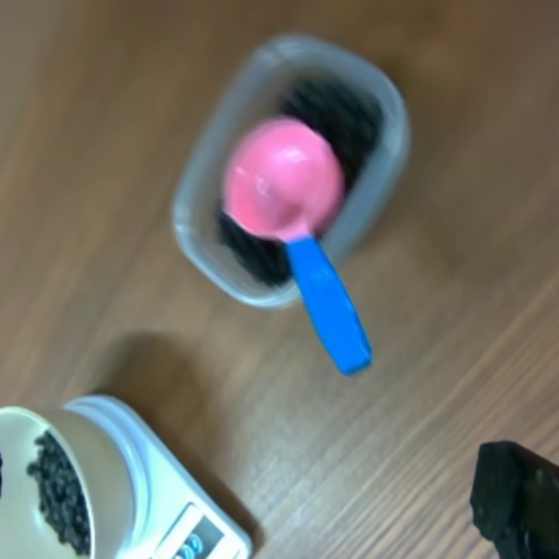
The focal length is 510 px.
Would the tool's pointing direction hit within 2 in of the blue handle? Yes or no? No
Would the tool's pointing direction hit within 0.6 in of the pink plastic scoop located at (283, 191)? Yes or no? No
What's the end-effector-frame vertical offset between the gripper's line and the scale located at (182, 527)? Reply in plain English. You need 11.2 in down.
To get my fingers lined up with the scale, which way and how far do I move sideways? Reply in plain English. 2.1 in left, more or less.
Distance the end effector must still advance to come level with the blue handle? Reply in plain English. Close to 6.7 in.
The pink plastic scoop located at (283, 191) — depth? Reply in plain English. 12.7 in or so.
